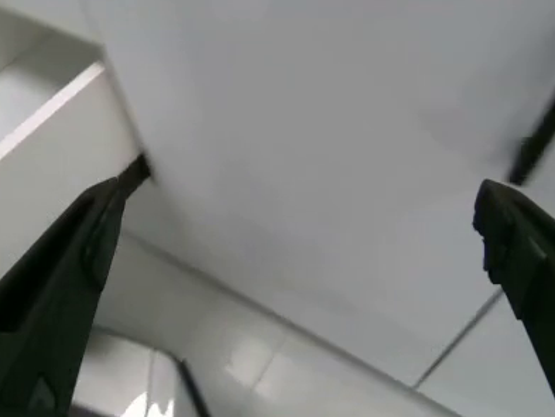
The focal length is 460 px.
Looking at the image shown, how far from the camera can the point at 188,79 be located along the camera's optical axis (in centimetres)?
37.4

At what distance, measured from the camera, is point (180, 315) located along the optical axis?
81.8 centimetres

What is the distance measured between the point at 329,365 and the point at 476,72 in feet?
2.024

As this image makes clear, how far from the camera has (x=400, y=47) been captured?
24.7 centimetres

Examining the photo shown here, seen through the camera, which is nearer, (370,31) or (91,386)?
(370,31)

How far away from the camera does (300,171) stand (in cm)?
38.6

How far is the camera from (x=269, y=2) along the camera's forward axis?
0.269 m

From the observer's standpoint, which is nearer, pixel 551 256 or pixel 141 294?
pixel 551 256

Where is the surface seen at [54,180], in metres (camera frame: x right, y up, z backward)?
(-0.213, 0.027, -0.442)

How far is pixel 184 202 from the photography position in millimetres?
579

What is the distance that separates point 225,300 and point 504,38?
68.9cm

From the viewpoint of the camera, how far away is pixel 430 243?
365 mm

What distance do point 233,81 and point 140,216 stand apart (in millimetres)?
443

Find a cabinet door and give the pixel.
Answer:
[357,134]

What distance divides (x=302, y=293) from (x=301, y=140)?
285 mm

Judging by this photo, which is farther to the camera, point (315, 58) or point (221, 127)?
point (221, 127)

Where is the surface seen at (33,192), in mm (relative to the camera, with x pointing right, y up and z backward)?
(-226, 14, -427)

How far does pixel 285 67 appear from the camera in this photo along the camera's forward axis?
302 millimetres
